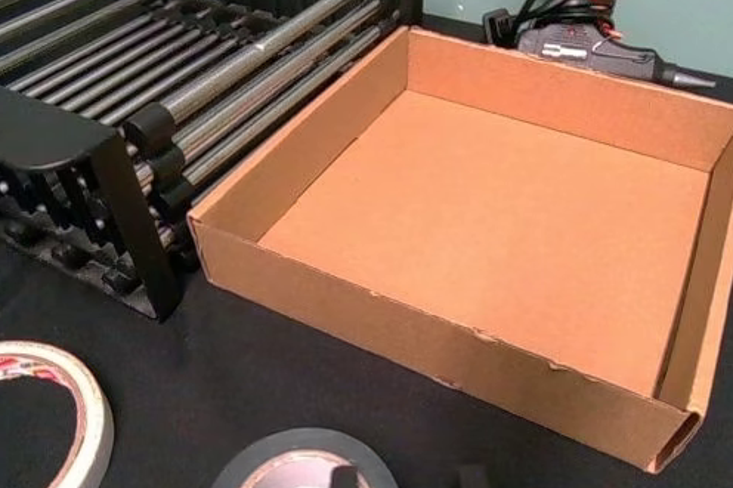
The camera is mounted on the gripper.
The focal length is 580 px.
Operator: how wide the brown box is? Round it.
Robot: ~20 centimetres
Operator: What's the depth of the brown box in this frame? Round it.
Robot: ~21 centimetres
